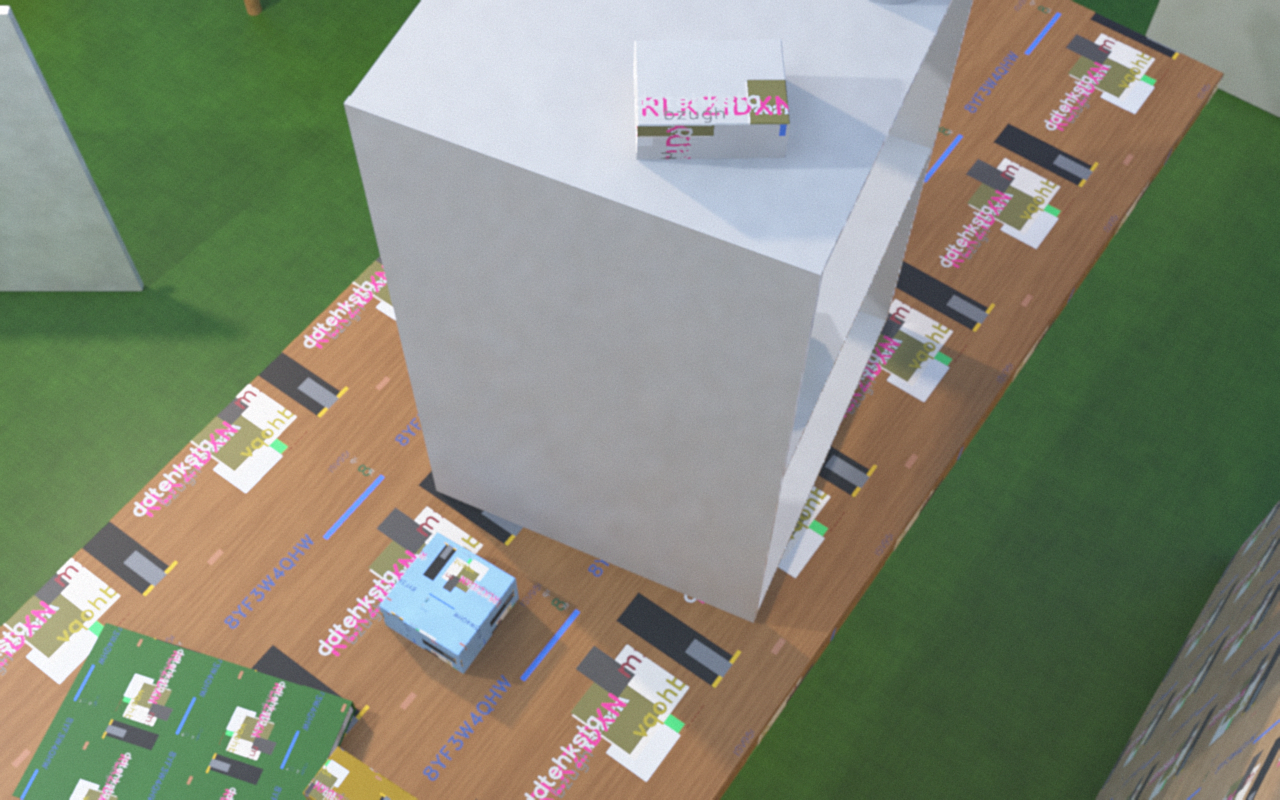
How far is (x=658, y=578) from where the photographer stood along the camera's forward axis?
4.270ft

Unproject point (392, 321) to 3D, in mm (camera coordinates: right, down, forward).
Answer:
(-246, -78, 1454)

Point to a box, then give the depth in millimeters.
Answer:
(710, 99), 874 millimeters

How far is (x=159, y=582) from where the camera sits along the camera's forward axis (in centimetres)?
130.6

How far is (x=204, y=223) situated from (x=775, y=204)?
1942mm

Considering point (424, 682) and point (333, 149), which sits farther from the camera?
point (333, 149)

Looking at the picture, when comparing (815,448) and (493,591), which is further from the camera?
(815,448)

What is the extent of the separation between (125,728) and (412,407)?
38.6cm

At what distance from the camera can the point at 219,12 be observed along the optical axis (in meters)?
2.875

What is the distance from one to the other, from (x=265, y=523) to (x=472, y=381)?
0.313m

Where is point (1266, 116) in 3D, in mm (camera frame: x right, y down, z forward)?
(1180, -534, 2756)

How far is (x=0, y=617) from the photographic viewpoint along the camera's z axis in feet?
7.266

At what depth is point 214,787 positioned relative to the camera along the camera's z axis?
119.2 cm

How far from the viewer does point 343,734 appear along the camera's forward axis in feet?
4.051

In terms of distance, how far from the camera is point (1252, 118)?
275.3 cm

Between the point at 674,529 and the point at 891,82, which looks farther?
the point at 674,529

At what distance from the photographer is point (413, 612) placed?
1247 mm

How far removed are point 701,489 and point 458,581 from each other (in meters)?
0.260
